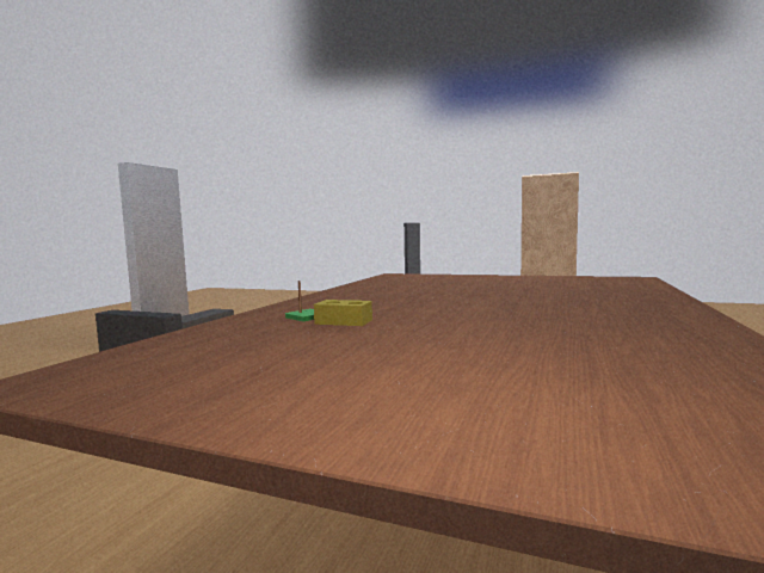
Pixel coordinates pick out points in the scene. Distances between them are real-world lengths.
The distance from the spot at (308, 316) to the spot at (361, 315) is 13.0 centimetres.
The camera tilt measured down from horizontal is 7°.
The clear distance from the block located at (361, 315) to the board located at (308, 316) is 1.0 centimetres.
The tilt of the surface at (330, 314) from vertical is 0°.
